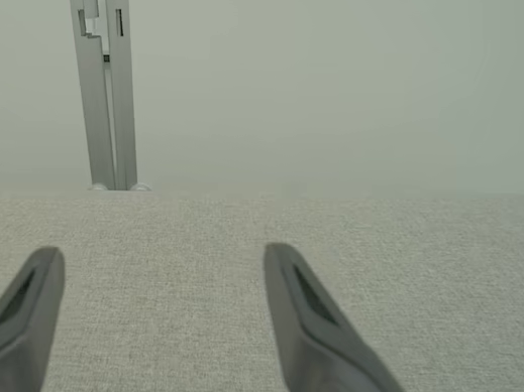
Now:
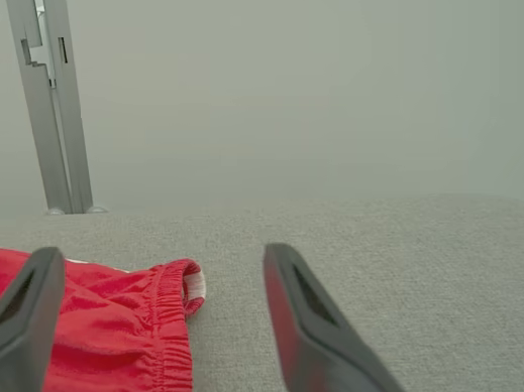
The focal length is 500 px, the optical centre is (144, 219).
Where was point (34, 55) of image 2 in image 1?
[90, 27]
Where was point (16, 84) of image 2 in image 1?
[69, 54]
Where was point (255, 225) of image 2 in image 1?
[317, 214]
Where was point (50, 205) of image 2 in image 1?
[94, 179]
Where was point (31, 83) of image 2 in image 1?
[85, 54]
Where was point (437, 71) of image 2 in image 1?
[512, 64]
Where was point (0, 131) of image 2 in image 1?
[49, 102]
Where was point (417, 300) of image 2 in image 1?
[494, 305]
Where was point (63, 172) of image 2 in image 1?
[109, 148]
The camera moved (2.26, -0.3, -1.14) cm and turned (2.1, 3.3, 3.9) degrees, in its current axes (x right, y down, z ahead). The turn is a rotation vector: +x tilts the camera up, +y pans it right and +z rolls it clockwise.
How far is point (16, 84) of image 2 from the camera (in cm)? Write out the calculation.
Same point in image 1: (69, 54)
Lens distortion: small
Without the rotation = (69, 54) rotated by (-2.1, -3.3, -3.9) degrees = (30, 79)
Disparity in x = 30 - 16 = 14 px
Pixels from centre = 30 - 144 = -114 px
Depth = (focal length · move right - pixels from centre · move ahead) / disparity = (500 · 2.26 - (-114) · (-1.14)) / 14 = (1130 - 129.96) / 14 = 1000.04 / 14 = 71.4 cm
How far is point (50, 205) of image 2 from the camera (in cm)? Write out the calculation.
Same point in image 1: (94, 179)
Lens distortion: small
Without the rotation = (94, 179) rotated by (-2.1, -3.3, -3.9) degrees = (63, 202)
Disparity in x = 63 - 50 = 13 px
Pixels from centre = 63 - 144 = -81 px
Depth = (focal length · move right - pixels from centre · move ahead) / disparity = (500 · 2.26 - (-81) · (-1.14)) / 13 = (1130 - 92.34) / 13 = 1037.66 / 13 = 79.8 cm
